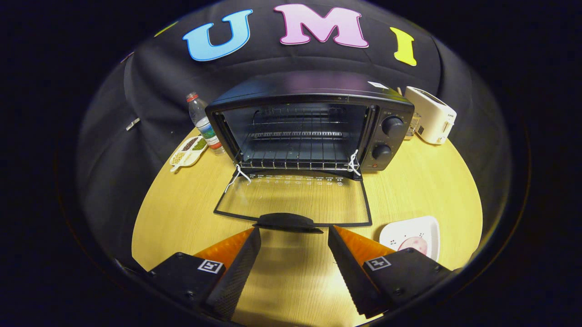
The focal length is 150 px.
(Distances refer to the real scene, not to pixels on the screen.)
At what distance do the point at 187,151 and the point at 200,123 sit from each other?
0.19m

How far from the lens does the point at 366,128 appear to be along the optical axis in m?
0.20

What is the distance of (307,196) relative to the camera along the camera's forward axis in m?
0.28

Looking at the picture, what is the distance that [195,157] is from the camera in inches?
15.03

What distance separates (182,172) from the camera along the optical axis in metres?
0.36

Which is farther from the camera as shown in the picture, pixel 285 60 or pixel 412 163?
pixel 285 60

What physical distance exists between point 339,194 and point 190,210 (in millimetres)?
346

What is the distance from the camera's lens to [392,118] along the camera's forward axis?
16.8 centimetres

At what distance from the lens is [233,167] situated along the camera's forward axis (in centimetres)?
35.2

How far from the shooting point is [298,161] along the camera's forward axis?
265 millimetres

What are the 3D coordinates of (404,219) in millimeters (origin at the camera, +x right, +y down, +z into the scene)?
(225, 126, 216)

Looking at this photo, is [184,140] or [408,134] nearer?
[408,134]

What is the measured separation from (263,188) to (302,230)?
131 mm

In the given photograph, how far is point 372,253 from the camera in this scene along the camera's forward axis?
79 millimetres

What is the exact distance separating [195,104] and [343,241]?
0.41m

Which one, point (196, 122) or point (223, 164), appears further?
point (223, 164)

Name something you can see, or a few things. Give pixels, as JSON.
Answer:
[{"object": "plate", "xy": [411, 236]}]

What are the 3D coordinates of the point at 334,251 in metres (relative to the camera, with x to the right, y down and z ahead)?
(0.037, 0.093, 0.111)
